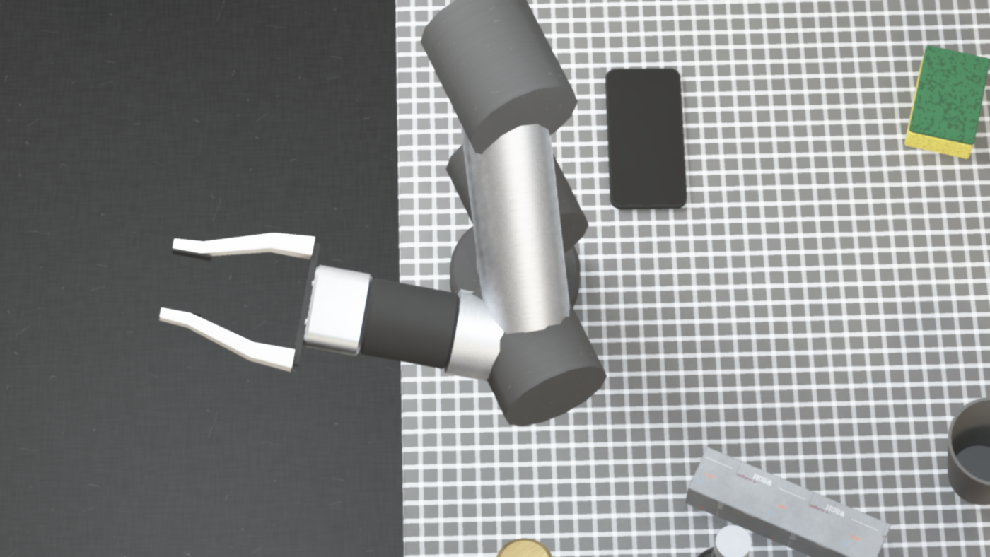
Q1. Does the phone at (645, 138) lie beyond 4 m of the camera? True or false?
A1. False.

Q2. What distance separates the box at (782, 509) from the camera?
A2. ~2.44 m.

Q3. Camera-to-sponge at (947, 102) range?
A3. ~2.63 m.

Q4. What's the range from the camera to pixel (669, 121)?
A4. ~2.65 m.

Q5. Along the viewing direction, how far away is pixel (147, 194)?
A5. ~3.39 m.

